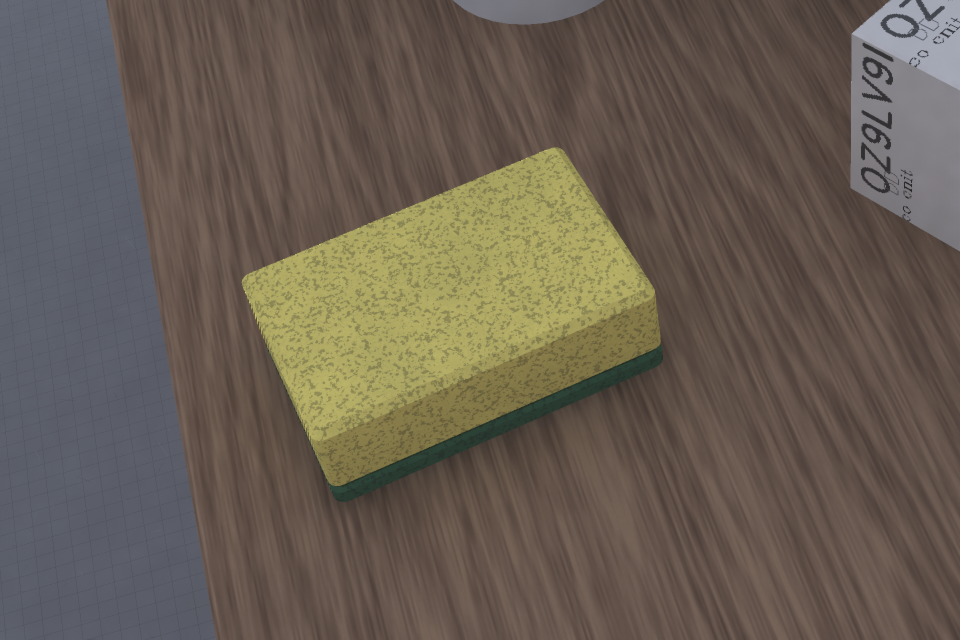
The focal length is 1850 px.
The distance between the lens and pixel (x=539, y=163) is 0.460 m.
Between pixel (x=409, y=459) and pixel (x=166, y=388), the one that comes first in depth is pixel (x=409, y=459).
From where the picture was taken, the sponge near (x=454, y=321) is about 0.432 m away.
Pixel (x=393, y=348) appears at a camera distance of 0.430 m.
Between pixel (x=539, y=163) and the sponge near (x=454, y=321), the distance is 0.052 m.
